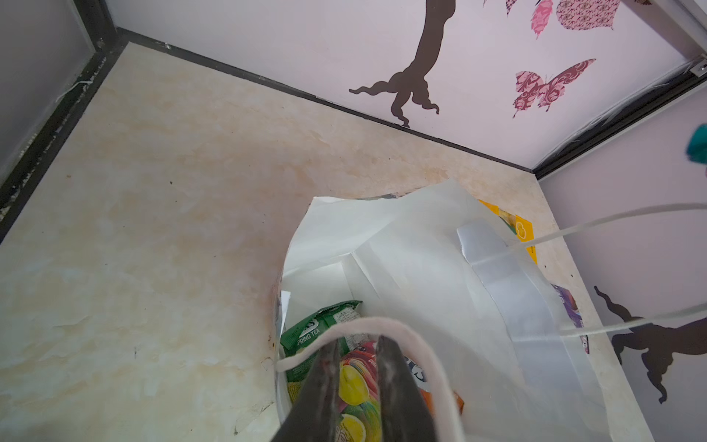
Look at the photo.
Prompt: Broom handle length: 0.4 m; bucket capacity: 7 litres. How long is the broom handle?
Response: 0.4 m

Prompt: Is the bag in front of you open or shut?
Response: It is open.

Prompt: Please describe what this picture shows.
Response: A bag holding colourful packets sits on a pale marbled surface in a corner, beside light walls decorated with dark tree shapes and pink butterflies.

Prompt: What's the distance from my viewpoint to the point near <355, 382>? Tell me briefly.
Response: The point near <355, 382> lies at roughly 24.6cm from the camera.

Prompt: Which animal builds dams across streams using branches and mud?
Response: The beaver.

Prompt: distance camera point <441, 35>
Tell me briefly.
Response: In this image, the depth of point <441, 35> is roughly 51.3cm.

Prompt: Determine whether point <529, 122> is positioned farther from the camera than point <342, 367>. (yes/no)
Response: yes

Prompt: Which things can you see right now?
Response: I can see a white-lined bag with handles, some colourful packets inside it, a pale marbled surface, and walls with tree and butterfly decorations.

